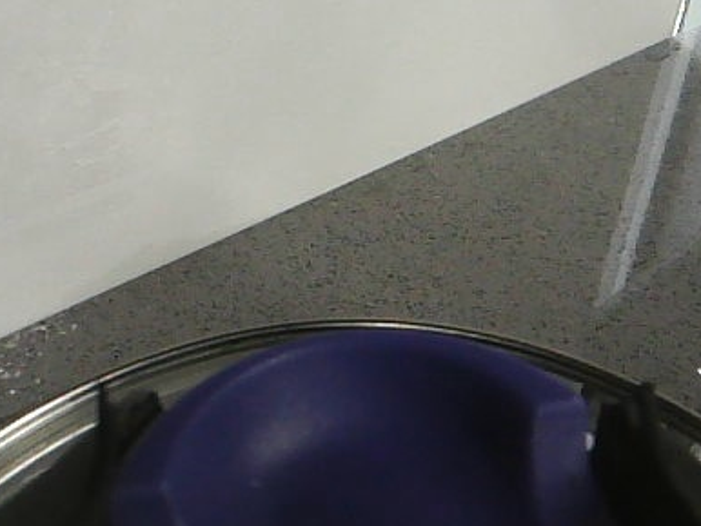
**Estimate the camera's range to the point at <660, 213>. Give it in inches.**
around 19.9 in

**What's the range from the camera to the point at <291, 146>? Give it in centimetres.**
around 46.0 cm

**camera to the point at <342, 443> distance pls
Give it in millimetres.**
around 110 mm

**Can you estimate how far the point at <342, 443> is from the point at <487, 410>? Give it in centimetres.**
around 1.8 cm

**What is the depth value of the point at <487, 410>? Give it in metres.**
around 0.110 m

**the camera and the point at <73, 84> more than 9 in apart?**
yes

